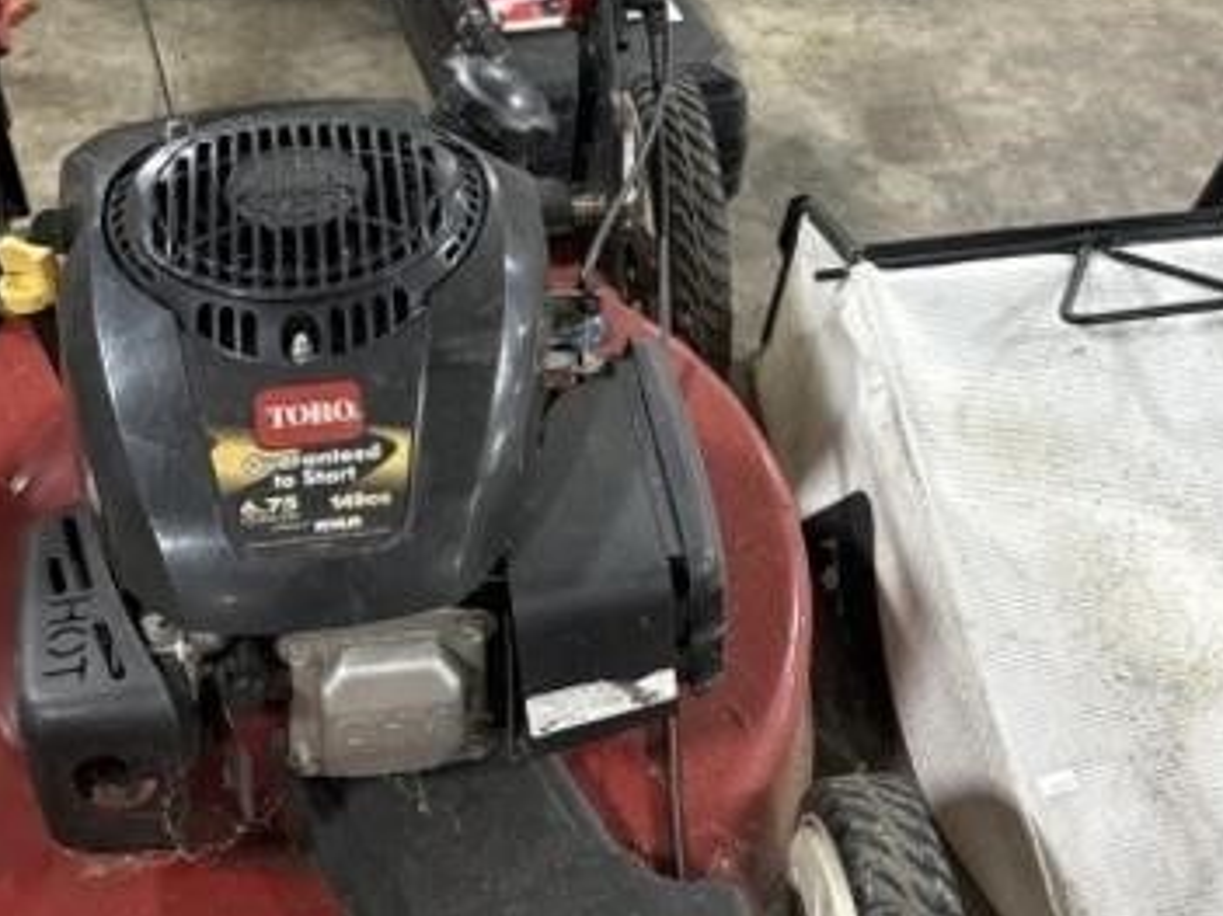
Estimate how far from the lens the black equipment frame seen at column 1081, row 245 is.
2.25 m
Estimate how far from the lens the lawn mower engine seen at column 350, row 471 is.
1.57 m
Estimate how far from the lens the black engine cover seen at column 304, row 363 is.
1.60 m
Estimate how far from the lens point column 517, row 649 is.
1.63 m
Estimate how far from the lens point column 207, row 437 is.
1.58 m
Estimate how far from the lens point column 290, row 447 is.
1.57 m
